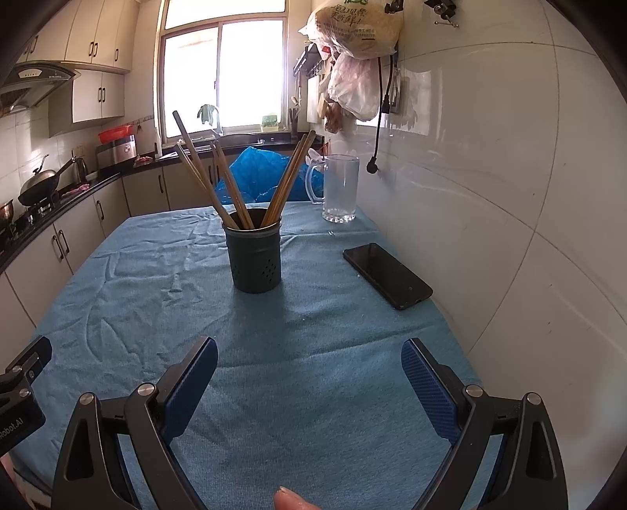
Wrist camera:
Q1. How far away from the viewer does the dark holder at (257, 257) sit?
A1. approx. 12.1 inches

Q2. From this vantage point, how far off is the chopsticks at (204, 184)?
A2. approx. 10.6 inches

Q3. What's the camera depth reading for the black phone at (386, 275)?
A3. approx. 14.6 inches

Q4. camera to the surface at (396, 449) distance pls
A4. approx. 6.5 inches

Q5. Which sits further from the lens, the surface at (153, 112) or the surface at (311, 456)?
A5. the surface at (153, 112)

Q6. Does the surface at (156, 287) sit beyond the 30 inches mark from the camera? True or false?
A6. false

Q7. Is the surface at (224, 312) more distant from the camera than 7 inches? True or false?
A7. true

